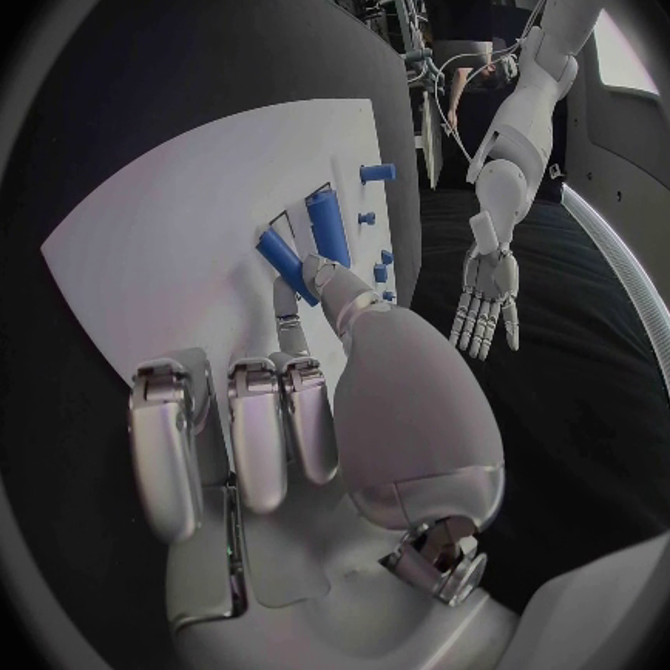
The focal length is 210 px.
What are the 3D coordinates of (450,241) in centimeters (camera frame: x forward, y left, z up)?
(140.2, -89.6, 58.4)

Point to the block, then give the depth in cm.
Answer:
[326, 219], 15.4 cm

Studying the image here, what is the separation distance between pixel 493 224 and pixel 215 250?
1.171 feet

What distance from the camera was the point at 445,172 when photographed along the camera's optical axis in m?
2.076

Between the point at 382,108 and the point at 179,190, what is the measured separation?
0.391 metres

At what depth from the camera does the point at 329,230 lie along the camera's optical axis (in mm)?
159

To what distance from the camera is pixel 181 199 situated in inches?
3.40

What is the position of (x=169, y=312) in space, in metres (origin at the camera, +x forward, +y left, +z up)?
(0.091, 0.090, 0.009)

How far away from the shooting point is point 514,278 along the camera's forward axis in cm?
25.2

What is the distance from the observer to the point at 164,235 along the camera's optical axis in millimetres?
83

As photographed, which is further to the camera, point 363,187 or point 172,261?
point 363,187

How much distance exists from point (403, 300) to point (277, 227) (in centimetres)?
46.6

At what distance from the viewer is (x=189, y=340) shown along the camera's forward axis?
10.3cm

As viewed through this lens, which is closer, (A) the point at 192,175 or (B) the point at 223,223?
(A) the point at 192,175

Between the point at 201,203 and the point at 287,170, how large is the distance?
0.255 ft

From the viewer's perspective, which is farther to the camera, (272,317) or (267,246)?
(272,317)

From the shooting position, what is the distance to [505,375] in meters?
0.687

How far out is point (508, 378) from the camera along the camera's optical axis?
2.211ft
